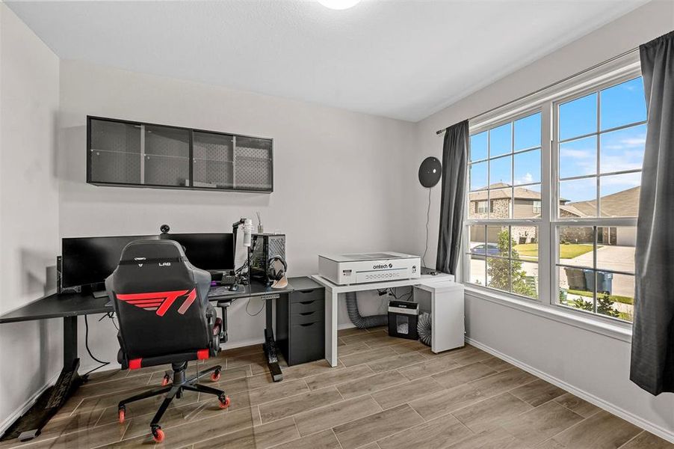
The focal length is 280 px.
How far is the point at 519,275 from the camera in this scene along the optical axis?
259 cm

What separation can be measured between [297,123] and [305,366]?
242 centimetres

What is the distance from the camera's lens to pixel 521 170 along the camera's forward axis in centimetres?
259

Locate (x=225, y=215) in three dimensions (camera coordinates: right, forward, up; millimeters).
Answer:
(-1097, 2785, 84)

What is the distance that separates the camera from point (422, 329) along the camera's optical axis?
300 cm

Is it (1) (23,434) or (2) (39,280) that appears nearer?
(1) (23,434)

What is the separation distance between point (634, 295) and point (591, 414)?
0.83m

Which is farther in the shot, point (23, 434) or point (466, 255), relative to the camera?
point (466, 255)

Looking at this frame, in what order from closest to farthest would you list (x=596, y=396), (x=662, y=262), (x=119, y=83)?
(x=662, y=262)
(x=596, y=396)
(x=119, y=83)

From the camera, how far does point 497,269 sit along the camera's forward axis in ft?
9.21

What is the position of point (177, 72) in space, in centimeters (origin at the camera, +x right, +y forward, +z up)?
(-142, 253, 135)

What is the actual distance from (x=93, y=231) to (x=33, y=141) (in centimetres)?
75

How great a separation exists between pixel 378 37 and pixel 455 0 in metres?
0.54

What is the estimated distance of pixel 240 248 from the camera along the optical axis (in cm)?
284

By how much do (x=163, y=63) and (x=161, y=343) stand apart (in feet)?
7.30

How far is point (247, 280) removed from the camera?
2.57 m

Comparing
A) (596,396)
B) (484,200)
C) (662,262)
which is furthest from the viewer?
(484,200)

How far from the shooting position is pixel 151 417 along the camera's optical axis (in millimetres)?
1840

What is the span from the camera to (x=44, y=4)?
1.75 meters

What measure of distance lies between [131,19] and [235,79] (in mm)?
878

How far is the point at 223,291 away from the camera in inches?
87.2

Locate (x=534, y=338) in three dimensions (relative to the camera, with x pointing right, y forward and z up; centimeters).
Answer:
(161, 231, -93)

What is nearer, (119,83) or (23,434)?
(23,434)
